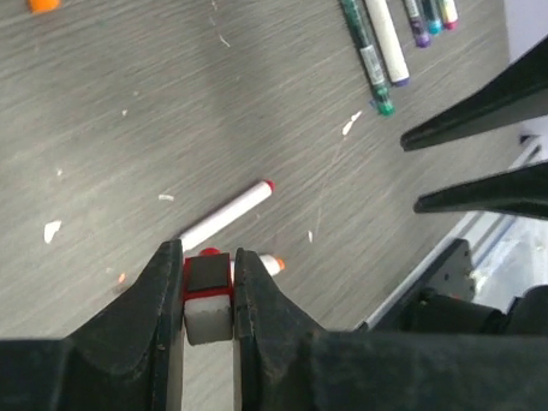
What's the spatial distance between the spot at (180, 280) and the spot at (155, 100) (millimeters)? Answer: Approx. 171 millimeters
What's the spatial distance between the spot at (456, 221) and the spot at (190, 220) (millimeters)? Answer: Approx. 321 millimeters
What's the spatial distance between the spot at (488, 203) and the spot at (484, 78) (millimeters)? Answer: Approx. 373 millimeters
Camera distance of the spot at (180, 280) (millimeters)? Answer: Approx. 114 millimeters
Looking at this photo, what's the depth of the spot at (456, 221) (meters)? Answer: Approx. 0.521 meters
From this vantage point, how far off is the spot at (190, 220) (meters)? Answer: Approx. 0.288 meters
